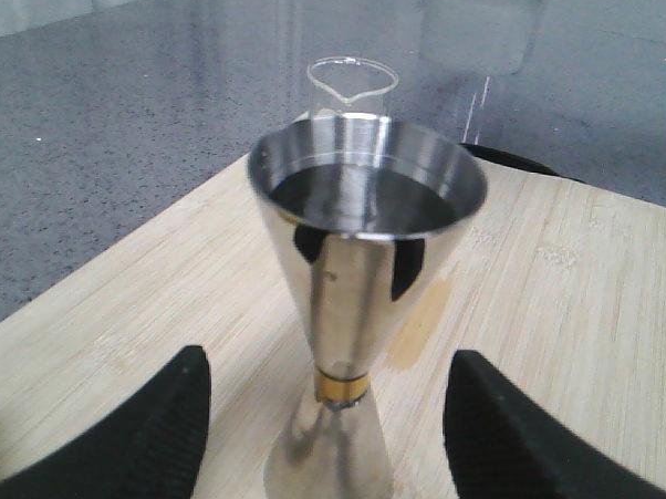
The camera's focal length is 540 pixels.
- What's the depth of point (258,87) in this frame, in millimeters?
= 462
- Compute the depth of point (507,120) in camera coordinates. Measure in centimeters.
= 45.1
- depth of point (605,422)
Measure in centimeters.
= 20.3
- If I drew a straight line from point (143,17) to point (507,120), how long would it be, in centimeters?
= 39.8
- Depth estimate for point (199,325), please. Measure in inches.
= 8.8
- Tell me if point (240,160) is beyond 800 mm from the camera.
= nope
